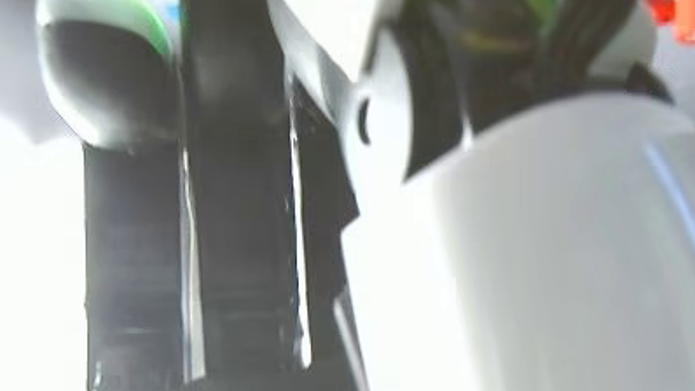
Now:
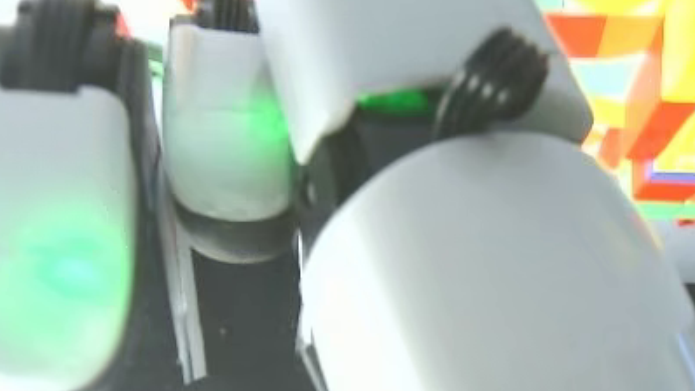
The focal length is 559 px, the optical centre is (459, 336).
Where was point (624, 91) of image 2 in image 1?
out of view
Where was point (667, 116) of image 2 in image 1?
out of view
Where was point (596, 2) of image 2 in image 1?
out of view
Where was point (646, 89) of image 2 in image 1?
out of view
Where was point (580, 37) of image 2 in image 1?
out of view
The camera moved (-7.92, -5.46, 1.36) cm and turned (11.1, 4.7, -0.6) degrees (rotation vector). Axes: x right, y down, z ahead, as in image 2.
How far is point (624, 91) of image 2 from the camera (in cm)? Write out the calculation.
Match in image 1: out of view, so can't triangulate
Depth ≈ 23.1 cm
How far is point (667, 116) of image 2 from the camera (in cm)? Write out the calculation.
Match in image 1: out of view, so can't triangulate
Depth ≈ 19.2 cm
